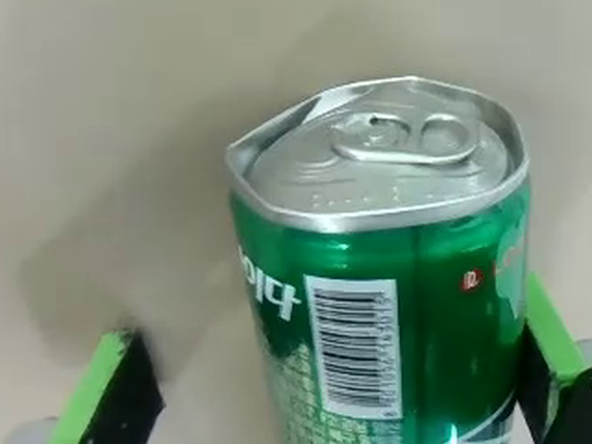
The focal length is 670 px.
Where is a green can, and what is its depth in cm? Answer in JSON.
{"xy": [380, 198], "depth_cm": 9.4}
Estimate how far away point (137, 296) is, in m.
0.149
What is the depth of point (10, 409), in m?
0.151
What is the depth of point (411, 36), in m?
0.142
